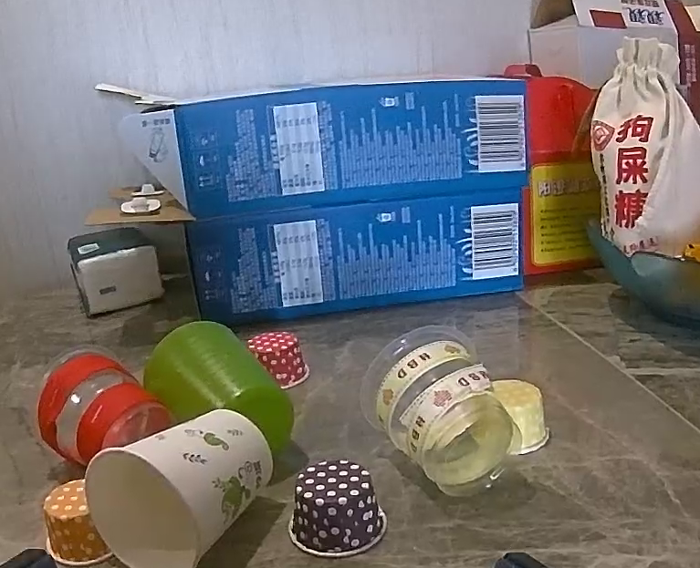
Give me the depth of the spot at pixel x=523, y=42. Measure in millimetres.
855 mm
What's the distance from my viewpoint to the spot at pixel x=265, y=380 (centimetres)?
38 cm
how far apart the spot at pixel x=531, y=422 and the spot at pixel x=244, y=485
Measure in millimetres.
172 mm
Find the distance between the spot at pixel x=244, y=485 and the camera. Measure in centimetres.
32 cm
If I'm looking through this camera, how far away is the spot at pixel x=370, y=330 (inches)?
23 in
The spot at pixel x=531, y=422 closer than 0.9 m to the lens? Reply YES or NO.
YES
